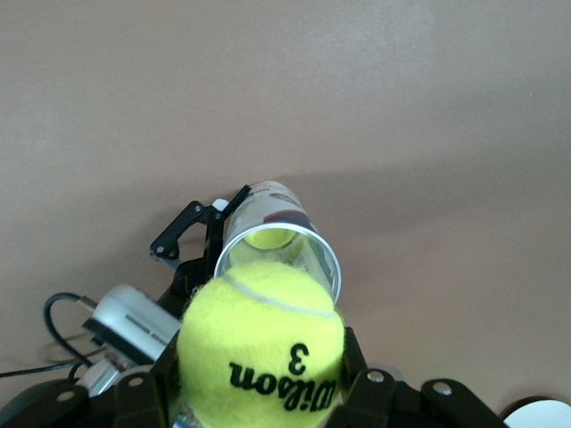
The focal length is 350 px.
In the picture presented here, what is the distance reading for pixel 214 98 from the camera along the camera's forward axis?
36.8cm

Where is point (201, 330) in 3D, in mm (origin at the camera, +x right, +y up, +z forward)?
(-30, -40, 118)

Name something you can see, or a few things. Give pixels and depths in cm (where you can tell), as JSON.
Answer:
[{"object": "ball", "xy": [260, 344], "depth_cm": 11.1}, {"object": "clear-rimmed can", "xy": [278, 241]}]

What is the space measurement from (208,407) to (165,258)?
19.6cm

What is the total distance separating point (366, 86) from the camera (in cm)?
38.1

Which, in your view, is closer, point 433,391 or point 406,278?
point 433,391

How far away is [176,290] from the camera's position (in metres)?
0.28

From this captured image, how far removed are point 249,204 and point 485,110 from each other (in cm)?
31.2

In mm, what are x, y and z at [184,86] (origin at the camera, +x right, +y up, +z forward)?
(-109, 136, 362)

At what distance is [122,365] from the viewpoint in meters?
0.22

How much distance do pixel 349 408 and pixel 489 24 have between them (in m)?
0.44

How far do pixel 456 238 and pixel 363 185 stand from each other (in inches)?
5.69

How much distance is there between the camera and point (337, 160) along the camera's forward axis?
0.40 meters

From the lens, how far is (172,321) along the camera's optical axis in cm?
21.2

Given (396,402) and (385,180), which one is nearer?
(396,402)

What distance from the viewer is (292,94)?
37.5 centimetres

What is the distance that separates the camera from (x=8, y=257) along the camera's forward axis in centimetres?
38.9

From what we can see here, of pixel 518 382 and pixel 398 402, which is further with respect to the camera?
pixel 518 382
